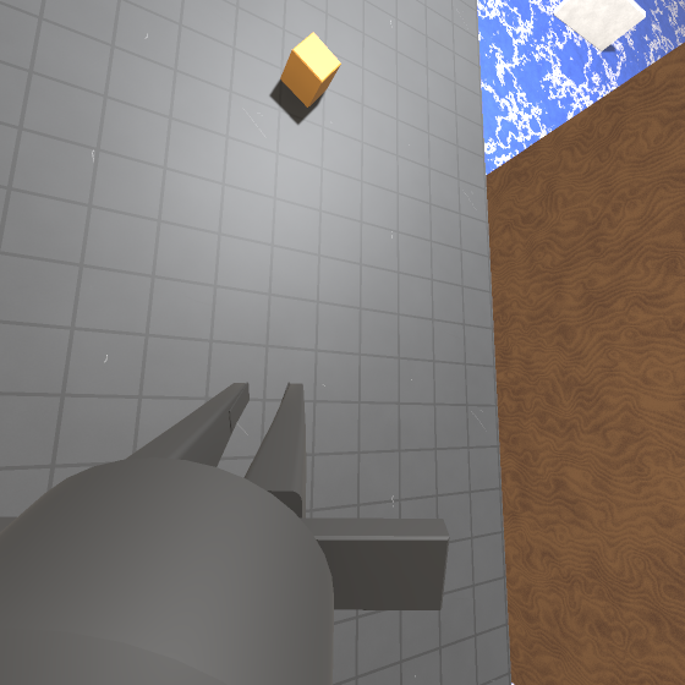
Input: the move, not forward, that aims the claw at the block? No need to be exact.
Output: Right by 1 cm; up by 18 cm
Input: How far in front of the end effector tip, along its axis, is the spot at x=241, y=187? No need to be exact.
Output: 11 cm
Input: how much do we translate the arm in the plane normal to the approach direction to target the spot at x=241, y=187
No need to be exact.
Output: Left by 3 cm; up by 10 cm
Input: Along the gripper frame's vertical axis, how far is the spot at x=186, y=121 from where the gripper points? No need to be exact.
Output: Up by 14 cm
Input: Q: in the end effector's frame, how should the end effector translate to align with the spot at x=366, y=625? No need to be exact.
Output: Right by 5 cm; down by 18 cm
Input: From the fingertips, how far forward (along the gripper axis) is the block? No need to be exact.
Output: 14 cm
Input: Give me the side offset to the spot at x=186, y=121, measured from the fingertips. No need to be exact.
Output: Left by 7 cm
